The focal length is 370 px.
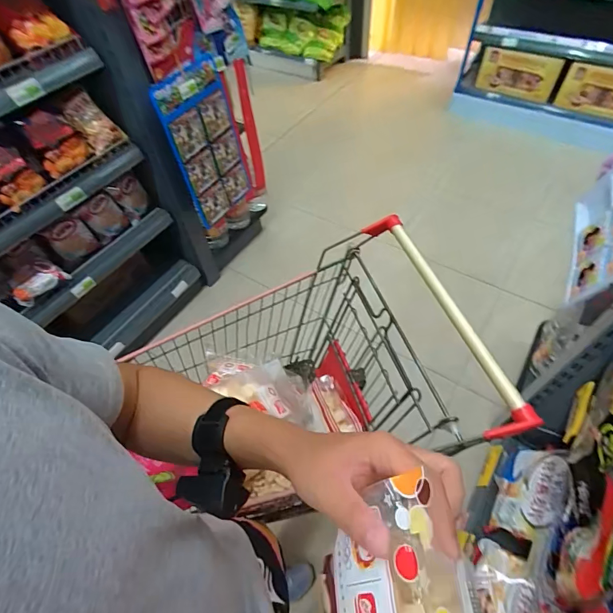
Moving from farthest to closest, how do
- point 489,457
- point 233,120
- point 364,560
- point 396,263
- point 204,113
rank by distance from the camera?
1. point 396,263
2. point 233,120
3. point 204,113
4. point 489,457
5. point 364,560

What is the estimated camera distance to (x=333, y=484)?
0.825ft

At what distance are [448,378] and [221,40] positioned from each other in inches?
62.84

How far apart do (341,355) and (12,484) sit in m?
0.787

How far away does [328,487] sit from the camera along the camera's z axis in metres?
0.250

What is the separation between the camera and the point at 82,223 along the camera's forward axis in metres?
1.390

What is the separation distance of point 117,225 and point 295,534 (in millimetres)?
1376

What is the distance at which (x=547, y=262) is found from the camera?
80.44 inches

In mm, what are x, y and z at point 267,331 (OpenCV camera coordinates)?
(-105, 68, 1009)

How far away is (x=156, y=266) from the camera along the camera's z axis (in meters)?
1.790

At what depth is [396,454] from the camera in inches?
10.42

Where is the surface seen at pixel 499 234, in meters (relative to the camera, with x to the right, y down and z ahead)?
(1.206, -0.448, 2.320)

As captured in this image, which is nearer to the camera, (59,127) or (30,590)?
(30,590)

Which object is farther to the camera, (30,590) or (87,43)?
(87,43)

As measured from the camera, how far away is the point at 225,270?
2086mm

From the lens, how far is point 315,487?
26.0cm

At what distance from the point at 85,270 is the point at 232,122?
83.6 centimetres

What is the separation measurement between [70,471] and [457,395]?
1.634 m

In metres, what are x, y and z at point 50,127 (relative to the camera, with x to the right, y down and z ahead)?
(-0.768, -0.536, 1.115)

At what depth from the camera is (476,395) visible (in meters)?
1.574

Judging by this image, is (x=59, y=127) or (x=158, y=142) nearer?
(x=59, y=127)

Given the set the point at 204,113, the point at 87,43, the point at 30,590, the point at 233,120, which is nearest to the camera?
the point at 30,590

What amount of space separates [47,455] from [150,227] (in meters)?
1.531
